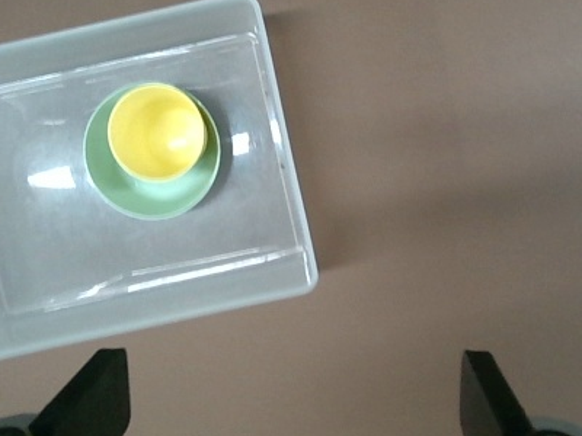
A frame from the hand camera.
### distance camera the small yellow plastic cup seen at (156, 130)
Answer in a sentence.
Seen from the camera, the small yellow plastic cup seen at (156, 130) lies at a depth of 48.5 cm.

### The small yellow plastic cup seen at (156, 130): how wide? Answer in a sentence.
For the small yellow plastic cup seen at (156, 130), the width is 7.9 cm.

